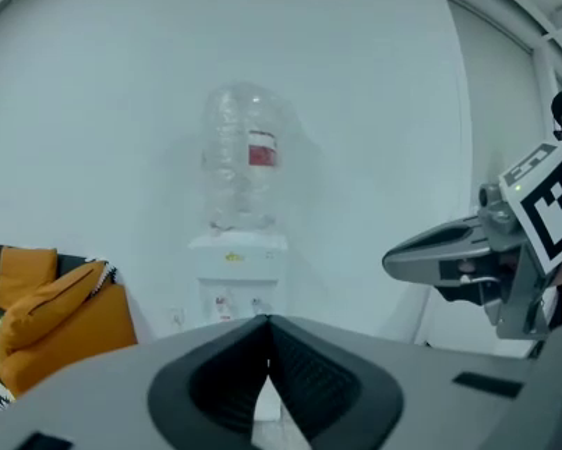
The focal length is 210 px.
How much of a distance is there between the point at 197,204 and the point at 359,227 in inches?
28.58

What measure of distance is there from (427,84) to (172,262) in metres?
1.539

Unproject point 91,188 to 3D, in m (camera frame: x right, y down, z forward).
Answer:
(-0.912, -0.165, 0.781)

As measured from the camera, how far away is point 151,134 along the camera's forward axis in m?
0.769

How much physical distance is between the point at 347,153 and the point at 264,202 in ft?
1.520

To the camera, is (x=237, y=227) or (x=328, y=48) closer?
(x=237, y=227)

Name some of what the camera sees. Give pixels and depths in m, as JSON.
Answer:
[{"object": "dispenser", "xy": [240, 272], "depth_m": 0.609}]

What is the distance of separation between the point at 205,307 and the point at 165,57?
106.4 cm

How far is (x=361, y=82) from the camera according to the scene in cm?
80.7

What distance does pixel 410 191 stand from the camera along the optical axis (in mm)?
934

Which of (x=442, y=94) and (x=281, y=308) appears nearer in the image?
(x=281, y=308)

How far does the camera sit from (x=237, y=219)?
2.148 ft

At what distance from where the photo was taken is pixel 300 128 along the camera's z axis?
2.714ft

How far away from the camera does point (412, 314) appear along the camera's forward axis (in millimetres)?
1078

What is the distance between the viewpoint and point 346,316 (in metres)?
1.032

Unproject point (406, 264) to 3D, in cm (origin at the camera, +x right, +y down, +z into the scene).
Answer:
(11.5, 3.7, 18.0)

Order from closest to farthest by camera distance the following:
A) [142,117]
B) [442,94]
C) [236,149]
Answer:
1. [236,149]
2. [142,117]
3. [442,94]

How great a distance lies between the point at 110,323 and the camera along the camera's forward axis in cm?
75.8
